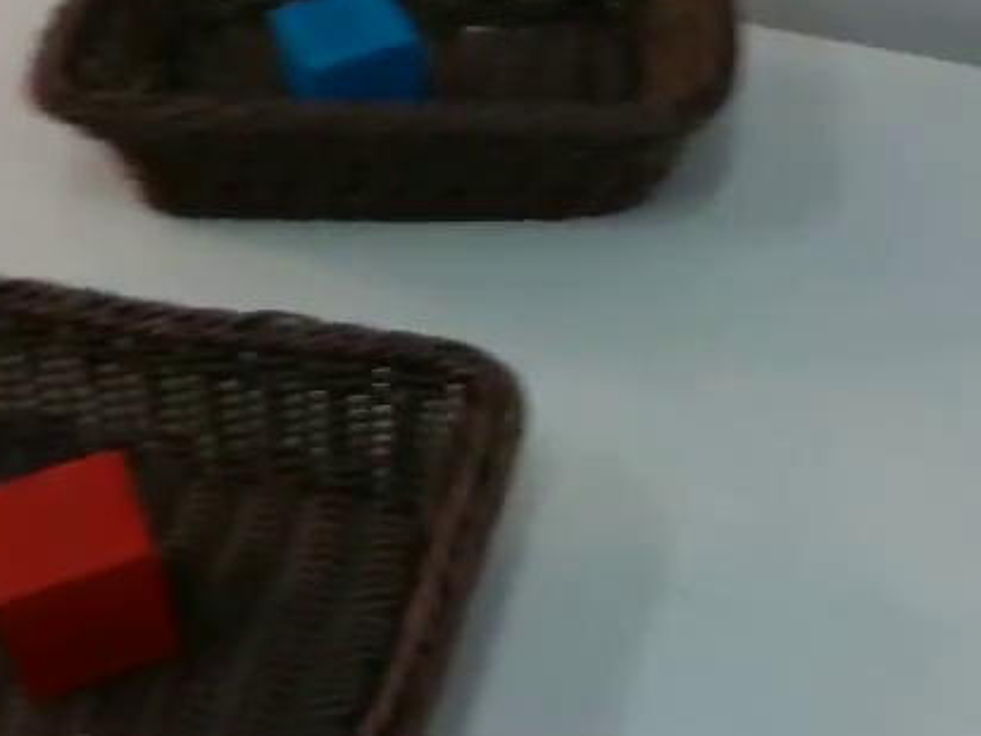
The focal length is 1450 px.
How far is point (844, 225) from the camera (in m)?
0.631
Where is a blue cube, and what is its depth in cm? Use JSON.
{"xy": [348, 46], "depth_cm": 60.9}
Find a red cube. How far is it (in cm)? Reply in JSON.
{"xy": [58, 541], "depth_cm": 44.0}
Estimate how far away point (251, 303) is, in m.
0.608
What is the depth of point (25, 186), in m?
0.668
